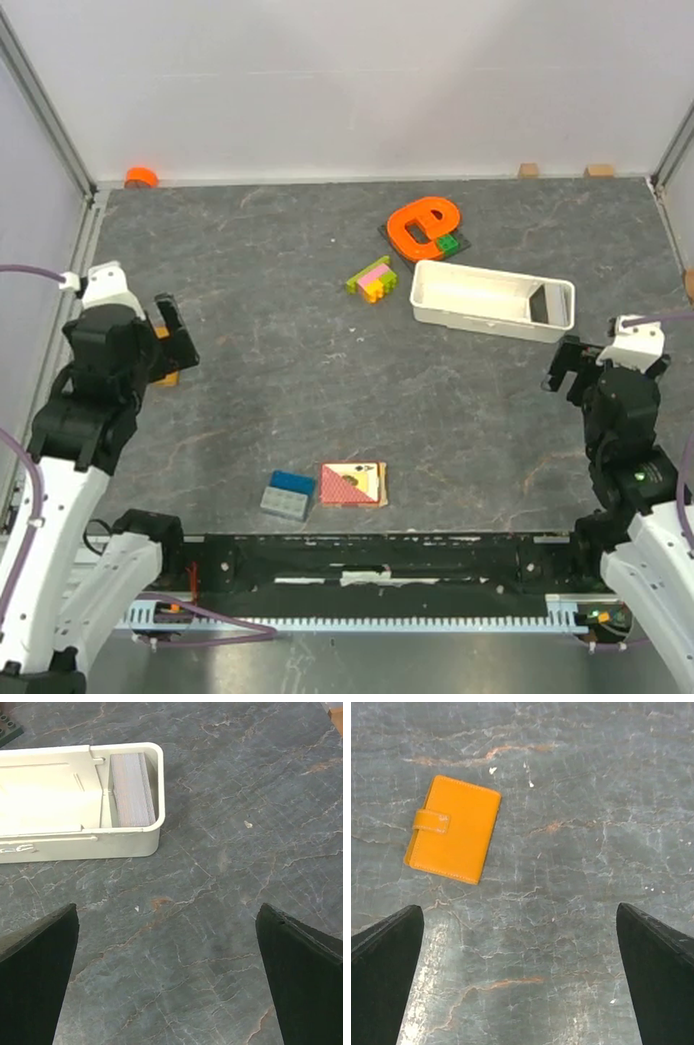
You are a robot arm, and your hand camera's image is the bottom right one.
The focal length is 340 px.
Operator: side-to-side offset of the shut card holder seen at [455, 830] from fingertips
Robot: 6.7 centimeters to the left
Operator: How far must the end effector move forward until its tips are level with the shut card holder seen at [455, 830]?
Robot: 17.4 centimeters
